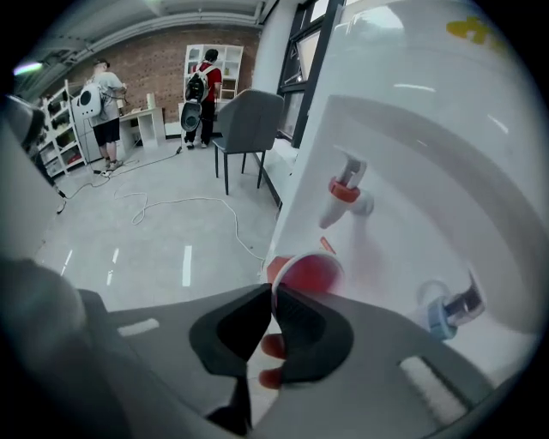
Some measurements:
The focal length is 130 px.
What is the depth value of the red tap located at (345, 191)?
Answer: The camera is 3.4 in from the red tap located at (345, 191).
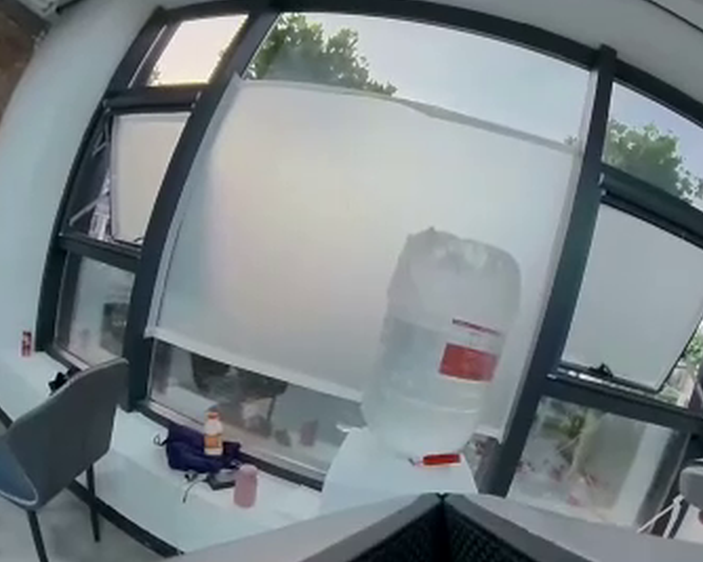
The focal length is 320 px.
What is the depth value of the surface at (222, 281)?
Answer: The camera is 55.6 in from the surface at (222, 281).
